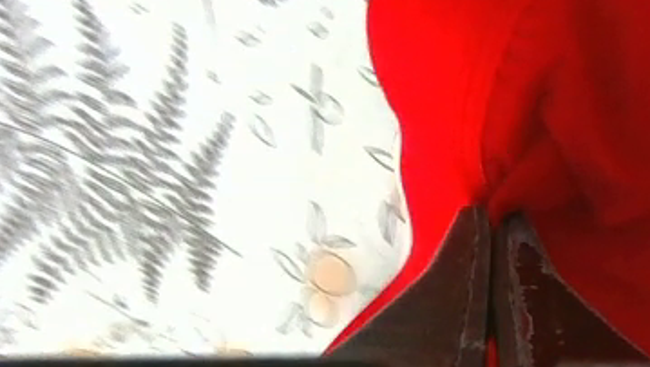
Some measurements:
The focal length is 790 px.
[request] Please identify which of the spot at (x=2, y=127) and the spot at (x=487, y=317) is nearest the camera.
[reply] spot at (x=487, y=317)
[request] So is the spot at (x=401, y=221) further from the camera than 100mm, would you say? Reply YES or NO.
[reply] YES
[request] What's farther from the viewpoint: the spot at (x=480, y=320) or the spot at (x=60, y=62)?
[reply] spot at (x=60, y=62)
[request] Can you tell how far the spot at (x=84, y=313) is from the camera in millimetres? Leave out the unit.
[reply] 254
[request] Now find how far the spot at (x=84, y=313) is from the spot at (x=60, y=62). I need it in millimetres. Leave out the unit.
[reply] 74
